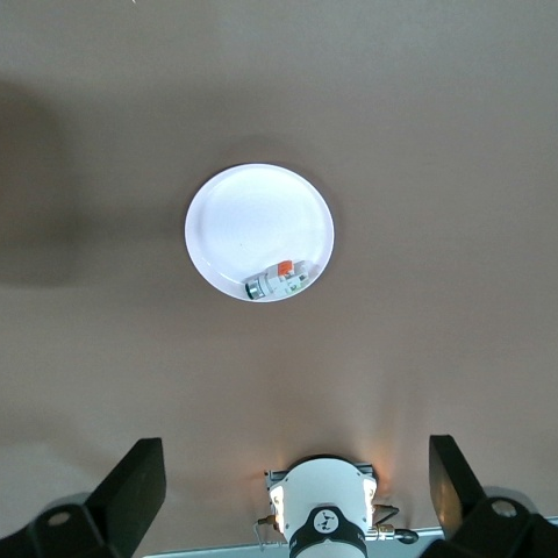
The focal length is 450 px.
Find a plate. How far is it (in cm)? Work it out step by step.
Position in the image: (258, 215)
Endpoints: (185, 232), (333, 232)
Span in pixels = 333 - 185 = 148 px
Physical span: about 18.3 cm
Distance from the camera = focal length * physical span / span in pixels = 450 * 18.3 / 148 = 55.6 cm
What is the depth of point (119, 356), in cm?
64.9
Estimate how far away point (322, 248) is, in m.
0.59
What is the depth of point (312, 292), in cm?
62.5
